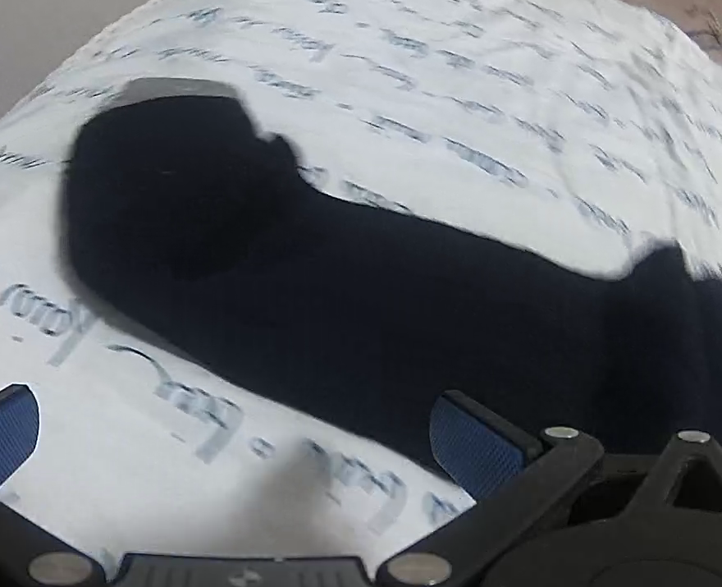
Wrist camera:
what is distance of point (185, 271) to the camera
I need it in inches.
The depth is 8.5 inches.

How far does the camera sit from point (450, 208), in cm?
It's roughly 29.9 centimetres from the lens.

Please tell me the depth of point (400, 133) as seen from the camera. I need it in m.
About 0.333 metres.

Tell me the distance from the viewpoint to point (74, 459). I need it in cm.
About 17.3 centimetres.

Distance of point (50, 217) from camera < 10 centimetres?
no

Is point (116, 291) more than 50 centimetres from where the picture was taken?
no

